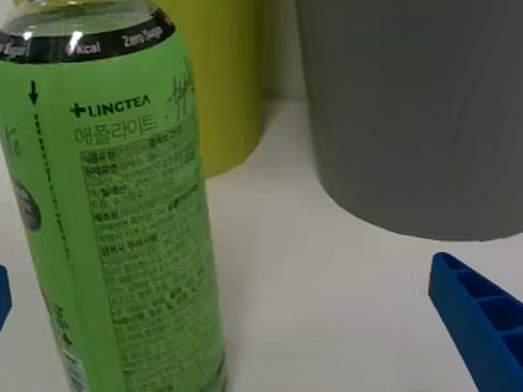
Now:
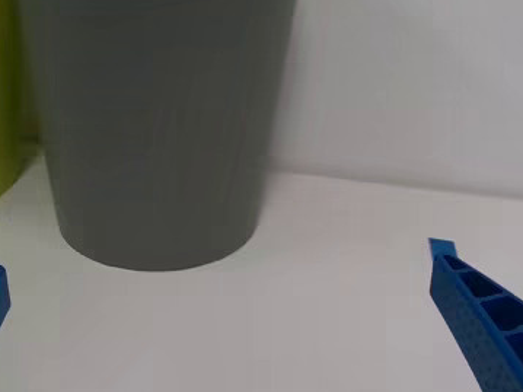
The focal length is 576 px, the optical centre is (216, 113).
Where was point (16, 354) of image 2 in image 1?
[333, 334]
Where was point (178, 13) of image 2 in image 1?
out of view
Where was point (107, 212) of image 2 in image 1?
[406, 169]
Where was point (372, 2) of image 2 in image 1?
out of view
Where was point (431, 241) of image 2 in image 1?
out of view
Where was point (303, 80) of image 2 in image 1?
out of view
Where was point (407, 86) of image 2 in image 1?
out of view
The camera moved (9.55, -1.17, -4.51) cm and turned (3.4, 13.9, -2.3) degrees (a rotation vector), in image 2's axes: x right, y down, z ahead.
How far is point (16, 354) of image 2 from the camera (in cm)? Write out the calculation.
Match in image 1: (333, 334)
Lens distortion: small
With the camera's turn undone = (333, 334) rotated by (-3.4, -13.9, 2.3) degrees = (183, 372)
Parallax in x = 183 − 16 = 167 px
Pixels from centre = 183 − 216 = -33 px
Depth = (focal length × move right − pixels from centre × move ahead) ÷ parallax = (576 × 9.55 − (-33) × (-4.51)) ÷ 167 = (5500.8 − 148.83) ÷ 167 = 5351.97 ÷ 167 = 32.0 cm
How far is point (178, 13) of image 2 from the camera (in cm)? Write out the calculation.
Match in image 1: out of view, so can't triangulate
Depth by eye ≈ 30.8 cm
